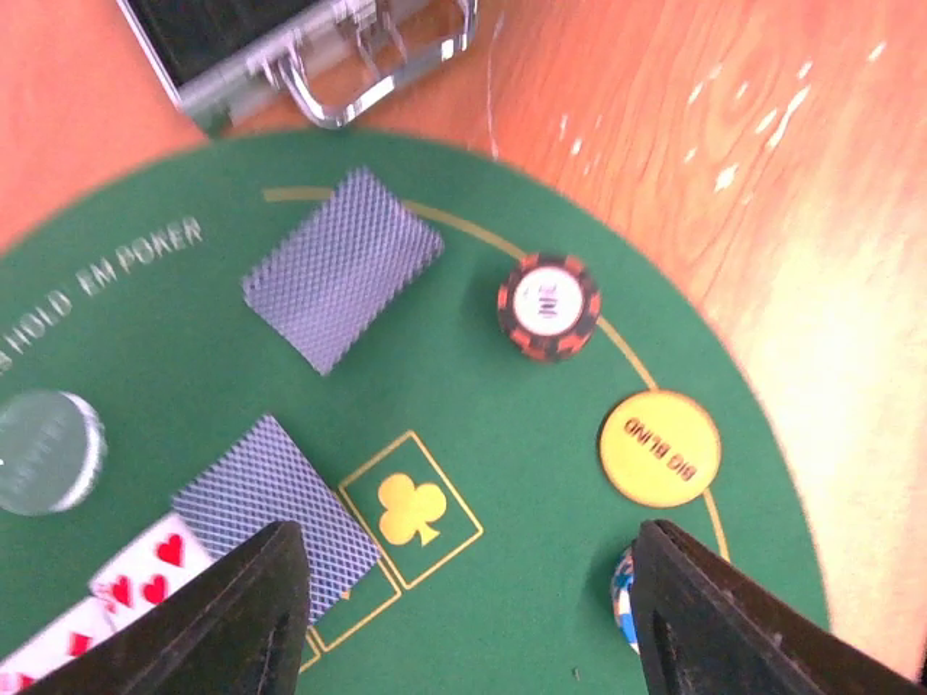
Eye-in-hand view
Operator: Jaw opening for the card deck near (355, 254)?
Robot: 8.4 centimetres
Operator: What's the spatial distance between the card deck near (355, 254) and the small disc near (52, 445)?
Robot: 17.6 centimetres
